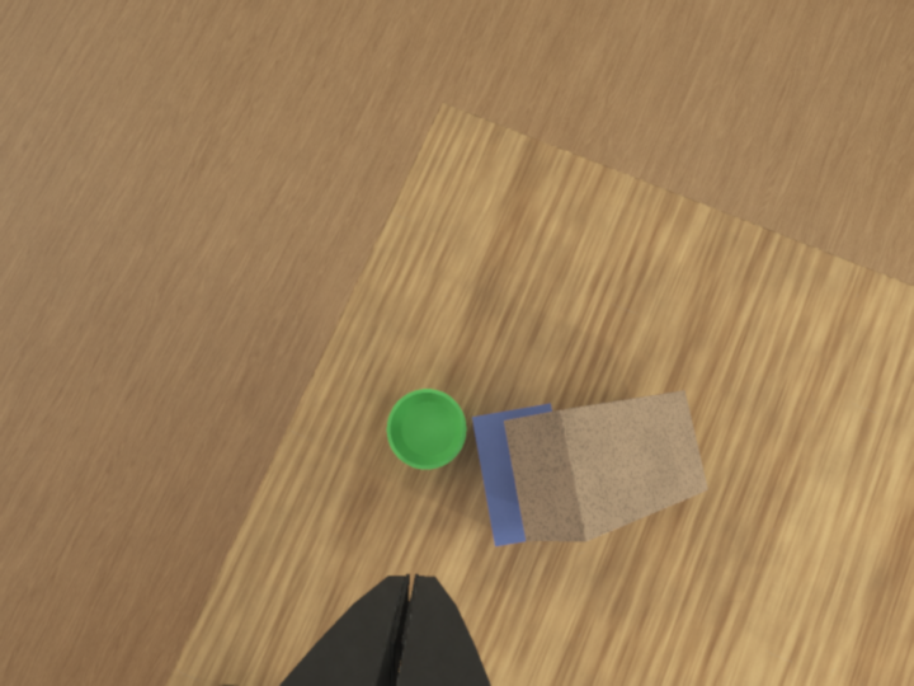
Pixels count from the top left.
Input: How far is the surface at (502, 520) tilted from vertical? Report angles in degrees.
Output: 90
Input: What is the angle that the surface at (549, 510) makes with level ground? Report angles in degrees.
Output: 46
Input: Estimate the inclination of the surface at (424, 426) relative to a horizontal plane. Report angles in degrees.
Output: 0
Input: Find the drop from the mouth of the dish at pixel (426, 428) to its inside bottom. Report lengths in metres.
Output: 0.017
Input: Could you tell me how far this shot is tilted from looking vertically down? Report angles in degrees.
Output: 9
